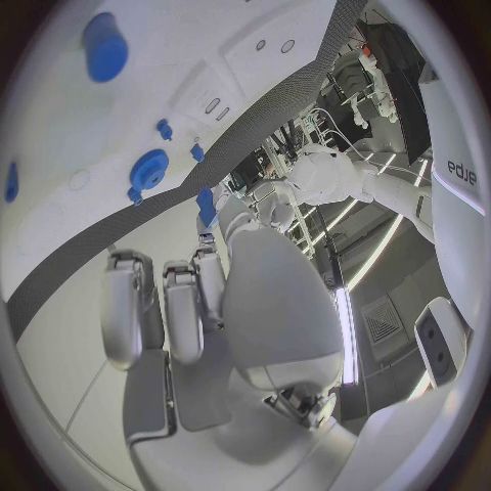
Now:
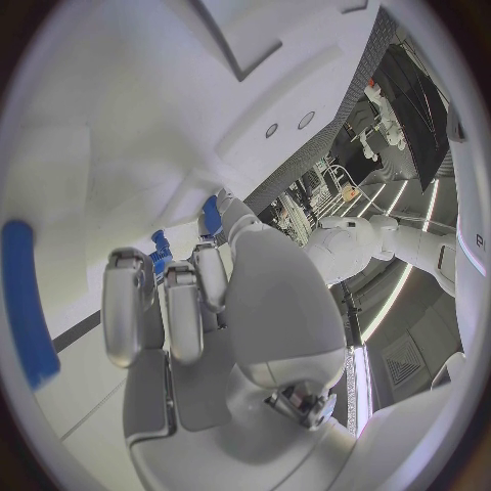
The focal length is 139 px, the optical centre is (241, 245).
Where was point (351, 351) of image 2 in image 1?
[333, 292]
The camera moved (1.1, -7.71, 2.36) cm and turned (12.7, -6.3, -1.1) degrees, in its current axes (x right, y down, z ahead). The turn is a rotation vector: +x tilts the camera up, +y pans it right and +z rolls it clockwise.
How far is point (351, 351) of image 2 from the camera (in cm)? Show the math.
In image 1: (333, 292)
Lens distortion: too large to triangulate
Estimated depth ≈ 45.3 cm
